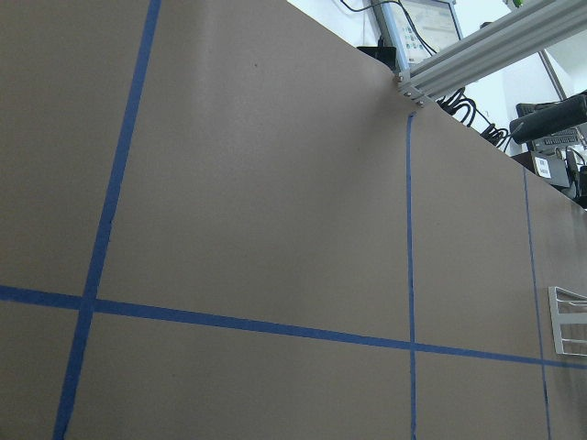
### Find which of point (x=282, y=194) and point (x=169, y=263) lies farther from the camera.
point (x=282, y=194)

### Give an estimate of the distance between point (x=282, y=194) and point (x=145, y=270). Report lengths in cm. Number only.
17.3

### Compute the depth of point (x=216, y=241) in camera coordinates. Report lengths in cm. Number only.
40.3

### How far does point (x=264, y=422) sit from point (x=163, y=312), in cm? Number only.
14.3

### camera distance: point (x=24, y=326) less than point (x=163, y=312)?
Yes

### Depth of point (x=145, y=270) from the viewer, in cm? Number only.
35.5

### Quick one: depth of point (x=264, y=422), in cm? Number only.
39.7

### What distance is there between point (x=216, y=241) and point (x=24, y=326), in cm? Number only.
16.7

